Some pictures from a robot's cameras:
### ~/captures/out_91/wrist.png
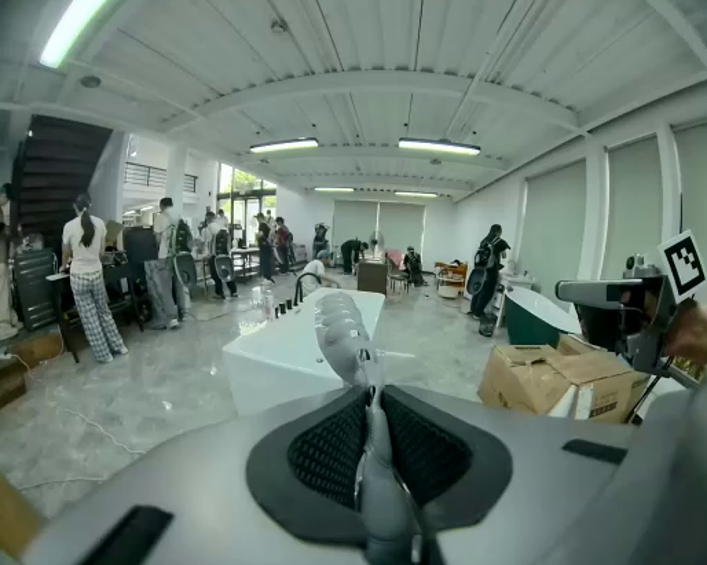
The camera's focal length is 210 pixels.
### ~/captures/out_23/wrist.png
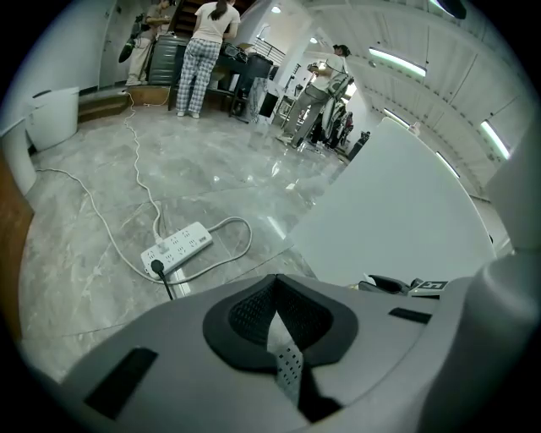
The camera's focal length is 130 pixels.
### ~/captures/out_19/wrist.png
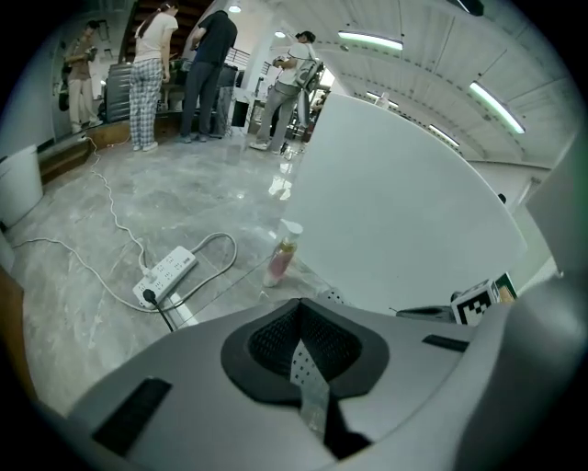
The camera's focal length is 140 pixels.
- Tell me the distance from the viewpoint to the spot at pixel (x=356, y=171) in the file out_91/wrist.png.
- The spot at pixel (x=356, y=171) in the file out_91/wrist.png appears at a camera distance of 4.78 m.
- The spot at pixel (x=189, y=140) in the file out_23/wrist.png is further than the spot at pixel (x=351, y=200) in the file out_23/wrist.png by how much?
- The distance from the camera to the spot at pixel (x=189, y=140) in the file out_23/wrist.png exceeds that to the spot at pixel (x=351, y=200) in the file out_23/wrist.png by 0.44 m.
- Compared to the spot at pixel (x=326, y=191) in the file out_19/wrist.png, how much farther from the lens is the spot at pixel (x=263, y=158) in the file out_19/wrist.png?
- The depth of the spot at pixel (x=263, y=158) in the file out_19/wrist.png exceeds that of the spot at pixel (x=326, y=191) in the file out_19/wrist.png by 1.02 m.
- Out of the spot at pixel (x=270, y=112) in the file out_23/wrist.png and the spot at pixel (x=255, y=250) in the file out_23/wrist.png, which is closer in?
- The nearer to the camera, of the spot at pixel (x=270, y=112) in the file out_23/wrist.png and the spot at pixel (x=255, y=250) in the file out_23/wrist.png, is the spot at pixel (x=255, y=250) in the file out_23/wrist.png.
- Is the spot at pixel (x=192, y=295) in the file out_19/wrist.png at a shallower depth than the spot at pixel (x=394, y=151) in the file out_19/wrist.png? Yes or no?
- No
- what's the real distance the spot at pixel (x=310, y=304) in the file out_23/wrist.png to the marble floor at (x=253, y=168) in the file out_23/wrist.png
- The 3D distance between the spot at pixel (x=310, y=304) in the file out_23/wrist.png and the marble floor at (x=253, y=168) in the file out_23/wrist.png comes to 0.89 m.
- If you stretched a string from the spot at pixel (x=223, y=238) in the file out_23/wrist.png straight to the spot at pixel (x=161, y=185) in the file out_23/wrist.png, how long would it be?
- distance from the spot at pixel (x=223, y=238) in the file out_23/wrist.png to the spot at pixel (x=161, y=185) in the file out_23/wrist.png is roughly 0.38 m
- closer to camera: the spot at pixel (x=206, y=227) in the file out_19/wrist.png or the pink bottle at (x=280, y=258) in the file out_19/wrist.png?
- The spot at pixel (x=206, y=227) in the file out_19/wrist.png and the pink bottle at (x=280, y=258) in the file out_19/wrist.png differ in depth, and the closer of them is the pink bottle at (x=280, y=258) in the file out_19/wrist.png.
